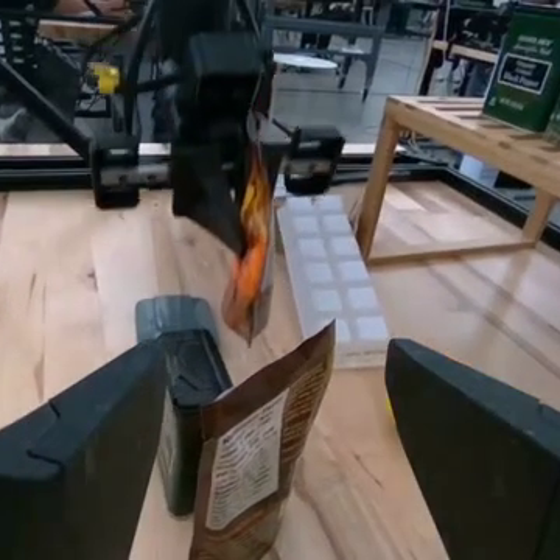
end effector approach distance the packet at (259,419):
0.070 m
